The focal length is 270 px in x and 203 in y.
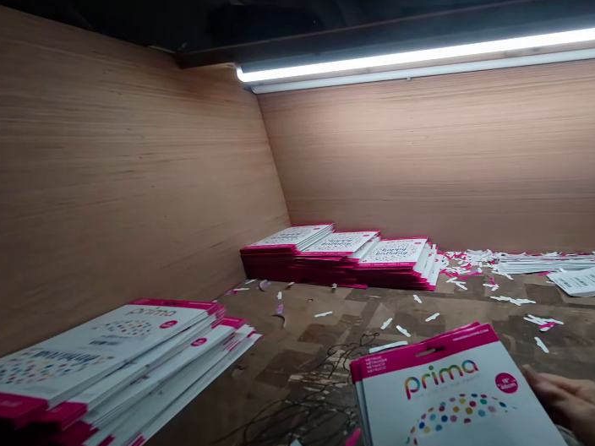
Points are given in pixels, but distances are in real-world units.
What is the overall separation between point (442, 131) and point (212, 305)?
60.8cm

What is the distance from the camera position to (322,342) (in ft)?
1.514

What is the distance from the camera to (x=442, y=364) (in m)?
0.233

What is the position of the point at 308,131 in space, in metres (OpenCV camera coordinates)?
(0.025, -0.300, 0.679)

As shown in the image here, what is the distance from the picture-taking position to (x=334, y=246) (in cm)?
64.8

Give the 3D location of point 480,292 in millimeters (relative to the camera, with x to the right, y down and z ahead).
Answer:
(349, 191, 457)

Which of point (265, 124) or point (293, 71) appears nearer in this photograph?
point (293, 71)

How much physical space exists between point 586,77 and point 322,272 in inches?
29.88

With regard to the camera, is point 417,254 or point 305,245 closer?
point 417,254

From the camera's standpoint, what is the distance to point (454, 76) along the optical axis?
0.447 metres

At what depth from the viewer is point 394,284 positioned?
543 mm

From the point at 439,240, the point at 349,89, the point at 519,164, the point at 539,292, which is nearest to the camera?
the point at 539,292

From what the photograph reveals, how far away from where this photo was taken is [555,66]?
342 mm

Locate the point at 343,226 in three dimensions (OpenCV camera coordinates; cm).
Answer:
(12.7, 1.4, 77.9)

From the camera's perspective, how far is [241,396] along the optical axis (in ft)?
1.354

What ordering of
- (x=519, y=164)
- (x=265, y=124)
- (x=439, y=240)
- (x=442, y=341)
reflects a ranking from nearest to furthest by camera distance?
(x=442, y=341)
(x=519, y=164)
(x=439, y=240)
(x=265, y=124)

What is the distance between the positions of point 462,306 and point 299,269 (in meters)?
0.364

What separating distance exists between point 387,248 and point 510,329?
34.0cm

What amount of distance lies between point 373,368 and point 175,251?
450 mm

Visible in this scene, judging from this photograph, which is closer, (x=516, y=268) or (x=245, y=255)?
(x=516, y=268)

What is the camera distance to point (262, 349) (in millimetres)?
488

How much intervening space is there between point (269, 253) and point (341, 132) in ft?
1.365

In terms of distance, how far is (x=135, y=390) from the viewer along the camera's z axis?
40.1 centimetres
